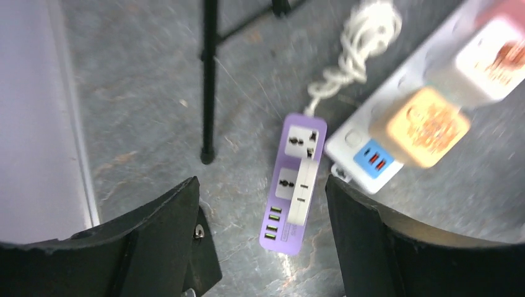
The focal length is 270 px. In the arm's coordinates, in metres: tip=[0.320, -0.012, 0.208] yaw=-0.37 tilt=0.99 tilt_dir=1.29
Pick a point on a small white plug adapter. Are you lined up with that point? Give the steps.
Small white plug adapter: at (303, 191)
Where the gripper would land if lowered straight down: (284, 180)
Error right in the image ≈ 0.021 m
Error up in the image ≈ -0.010 m
Image right, in the arm's axes = (cos(yaw), sin(yaw)) = (cos(-0.37), sin(-0.37)) = (0.932, -0.362)
Image up, in the arm's axes = (-sin(yaw), cos(yaw)) = (0.362, 0.932)
Move = error right × image right + error up × image up = 0.021 × (0.932, -0.362) + (-0.010) × (0.362, 0.932) = (0.016, -0.017) m
Target = tip + move = (0.320, -0.012) + (0.016, -0.017) = (0.336, -0.029) m
Length of the move = √(0.016² + (-0.017)²) = 0.023 m
Lined up (within 0.02 m)? 0.023 ≥ 0.02, so no
